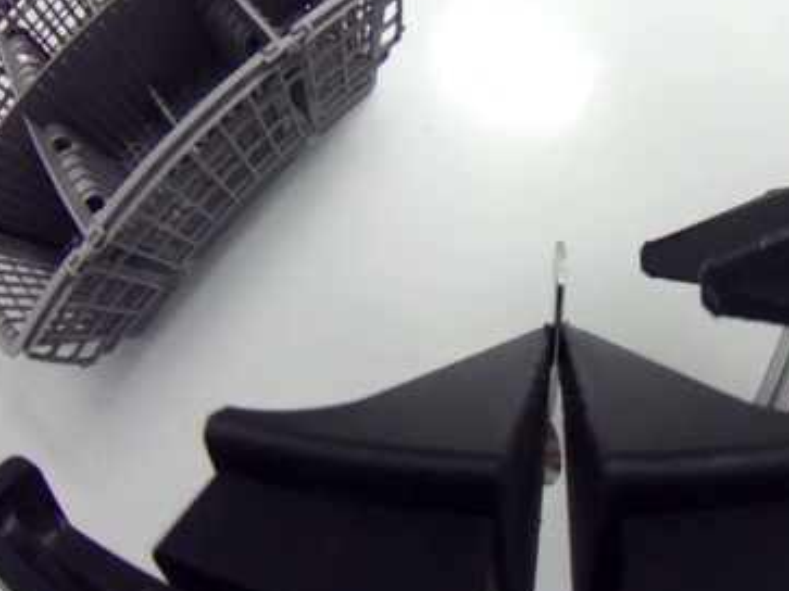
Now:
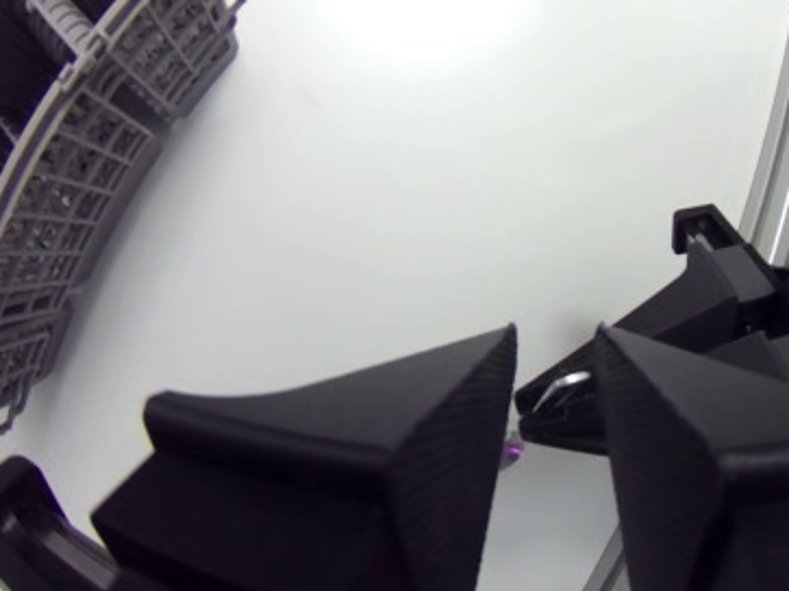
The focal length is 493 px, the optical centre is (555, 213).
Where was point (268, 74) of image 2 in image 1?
[397, 112]
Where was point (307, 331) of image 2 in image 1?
[408, 336]
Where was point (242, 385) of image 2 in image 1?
[336, 377]
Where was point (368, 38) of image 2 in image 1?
[487, 93]
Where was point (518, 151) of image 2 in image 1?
[608, 204]
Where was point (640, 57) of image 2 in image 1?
[713, 134]
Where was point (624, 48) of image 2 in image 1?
[700, 126]
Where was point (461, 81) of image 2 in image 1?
[564, 140]
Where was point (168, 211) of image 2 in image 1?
[294, 211]
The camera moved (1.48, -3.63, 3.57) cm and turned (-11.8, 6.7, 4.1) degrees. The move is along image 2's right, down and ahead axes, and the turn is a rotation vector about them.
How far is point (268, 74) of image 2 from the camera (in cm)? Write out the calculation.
Match in image 1: (397, 112)
Lens distortion: too large to triangulate
Estimated depth ≈ 20.7 cm
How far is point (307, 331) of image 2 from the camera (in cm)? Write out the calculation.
Match in image 1: (408, 336)
Lens distortion: too large to triangulate
Estimated depth ≈ 21.2 cm
